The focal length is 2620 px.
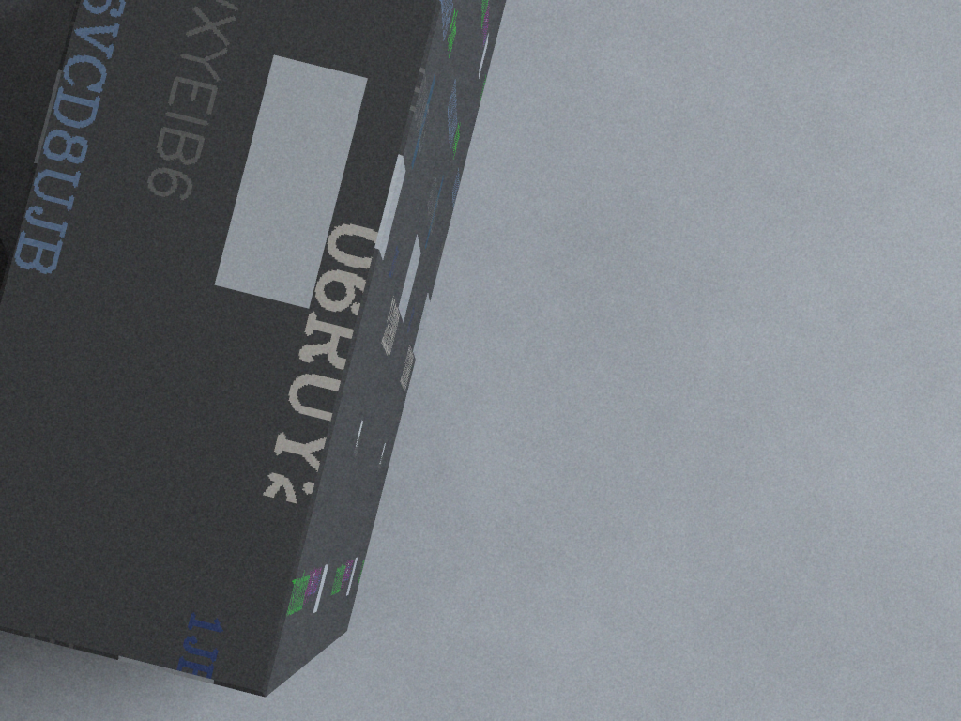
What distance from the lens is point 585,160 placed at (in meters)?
0.747

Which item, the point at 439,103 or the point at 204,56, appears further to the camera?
the point at 439,103

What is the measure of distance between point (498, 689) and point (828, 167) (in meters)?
0.175

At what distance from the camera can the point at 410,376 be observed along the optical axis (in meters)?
0.737

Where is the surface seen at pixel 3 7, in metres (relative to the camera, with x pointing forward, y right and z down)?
(0.749, -0.137, -0.101)

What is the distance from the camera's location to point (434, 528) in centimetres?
74.0

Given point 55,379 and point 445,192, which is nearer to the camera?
point 55,379

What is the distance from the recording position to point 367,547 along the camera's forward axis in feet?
2.406

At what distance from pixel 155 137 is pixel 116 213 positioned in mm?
15

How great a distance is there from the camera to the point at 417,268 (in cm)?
61.1

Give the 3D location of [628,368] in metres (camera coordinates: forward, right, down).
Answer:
(0.743, 0.042, 0.002)

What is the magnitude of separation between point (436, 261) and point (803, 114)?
11.7 centimetres

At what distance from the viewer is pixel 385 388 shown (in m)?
0.601

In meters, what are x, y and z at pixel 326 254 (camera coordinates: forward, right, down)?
(0.450, -0.027, -0.018)

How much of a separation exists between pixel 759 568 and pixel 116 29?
1.117 feet

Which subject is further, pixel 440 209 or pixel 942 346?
pixel 942 346

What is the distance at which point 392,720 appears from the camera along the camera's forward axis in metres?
0.736

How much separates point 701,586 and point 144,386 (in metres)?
0.320

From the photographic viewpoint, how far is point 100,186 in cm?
45.0

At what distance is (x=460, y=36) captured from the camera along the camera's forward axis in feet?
1.783

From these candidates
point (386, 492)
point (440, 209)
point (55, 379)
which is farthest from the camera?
point (386, 492)

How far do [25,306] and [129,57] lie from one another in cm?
4.6

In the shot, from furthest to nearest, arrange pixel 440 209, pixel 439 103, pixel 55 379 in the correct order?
pixel 440 209
pixel 439 103
pixel 55 379
